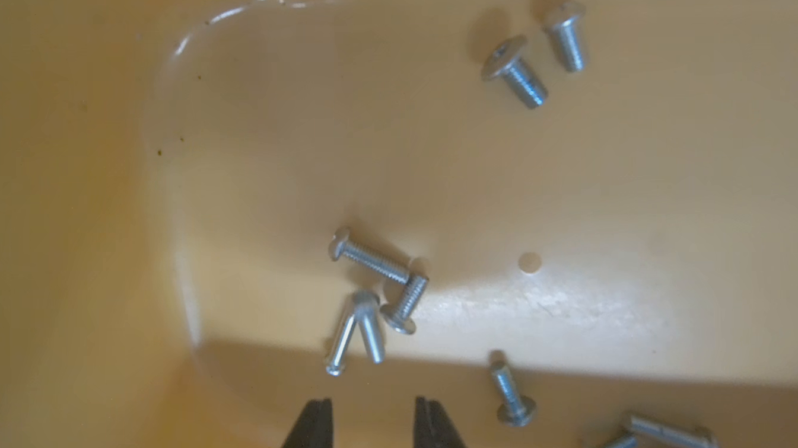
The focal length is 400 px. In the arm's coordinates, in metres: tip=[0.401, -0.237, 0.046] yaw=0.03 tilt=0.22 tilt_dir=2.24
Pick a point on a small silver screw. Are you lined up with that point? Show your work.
Small silver screw: pixel (345, 246)
Going straight down, the gripper lands at: (390, 333)
Error right in the image ~ -0.013 m
Error up in the image ~ 0.027 m
Image right, in the arm's axes = (cos(yaw), sin(yaw)) = (cos(0.03), sin(0.03)) = (1.000, 0.030)
Image up, in the arm's axes = (-sin(yaw), cos(yaw)) = (-0.030, 1.000)
Move = error right * image right + error up * image up = -0.013 * (1.000, 0.030) + 0.027 * (-0.030, 1.000) = (-0.014, 0.027) m
New position = tip + move = (0.401, -0.237) + (-0.014, 0.027) = (0.387, -0.210) m
Distance to move = sqrt((-0.014)**2 + 0.027**2) = 0.030 m
Lined up (within 0.02 m)? 0.030 >= 0.02, so no
